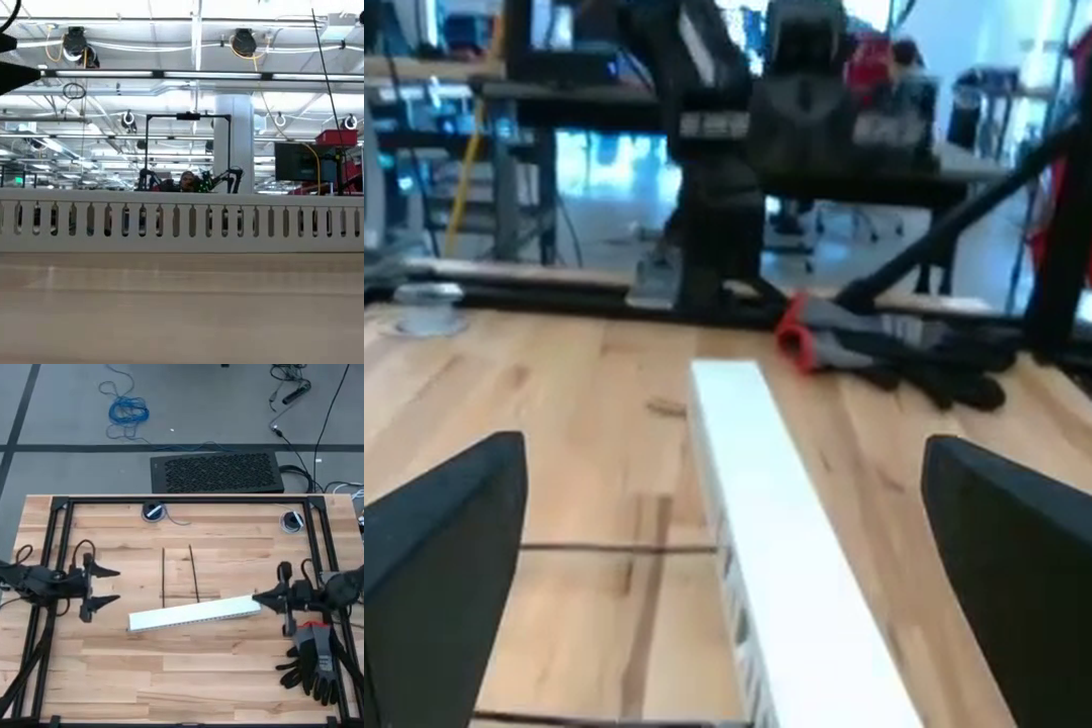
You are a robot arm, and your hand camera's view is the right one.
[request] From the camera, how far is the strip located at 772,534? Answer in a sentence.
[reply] In camera coordinates, the strip located at 772,534 has a depth of 32.4 cm.
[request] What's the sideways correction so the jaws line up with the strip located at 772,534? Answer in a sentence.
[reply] Measured sideways from the fingers, the position of the strip located at 772,534 is 3.6 cm to the right.
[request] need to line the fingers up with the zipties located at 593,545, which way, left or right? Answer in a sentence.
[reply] For alignment with the zipties located at 593,545, the direction of travel is left.
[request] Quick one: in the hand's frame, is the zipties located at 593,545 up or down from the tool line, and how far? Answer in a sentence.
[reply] On the wrist cam picture, the zipties located at 593,545 are away from where the fingers aim, vertically, by 16.9 cm down.
